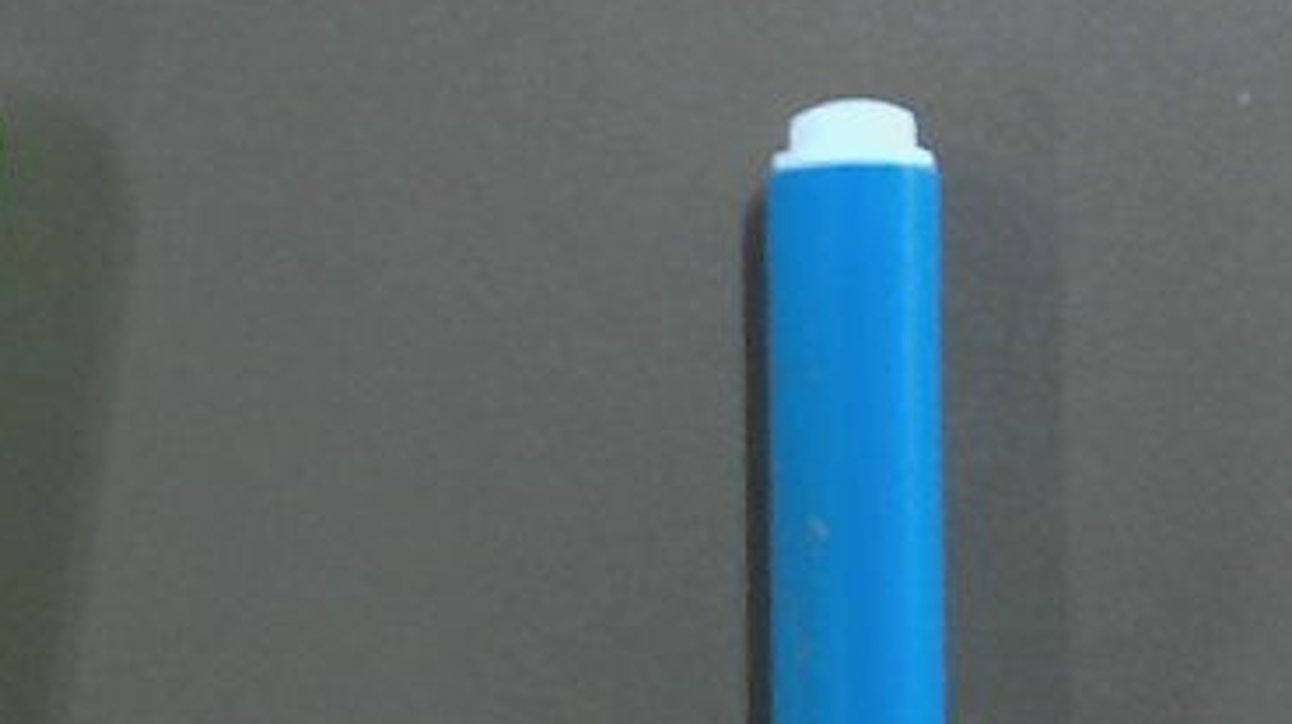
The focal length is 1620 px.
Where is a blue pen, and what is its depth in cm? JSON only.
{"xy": [852, 243], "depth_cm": 13.9}
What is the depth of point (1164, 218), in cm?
16.1
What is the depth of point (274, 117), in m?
0.16
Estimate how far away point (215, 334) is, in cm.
16.1
